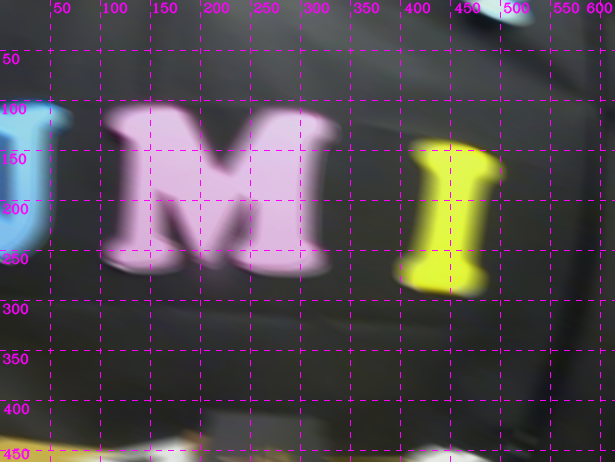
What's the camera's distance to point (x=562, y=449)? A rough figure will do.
87 cm
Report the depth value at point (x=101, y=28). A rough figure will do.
72 cm
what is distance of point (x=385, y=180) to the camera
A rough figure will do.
85 cm
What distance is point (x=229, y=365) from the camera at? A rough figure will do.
82 cm
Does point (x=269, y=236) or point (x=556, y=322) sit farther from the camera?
point (x=556, y=322)
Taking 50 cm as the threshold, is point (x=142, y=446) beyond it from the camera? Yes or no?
yes
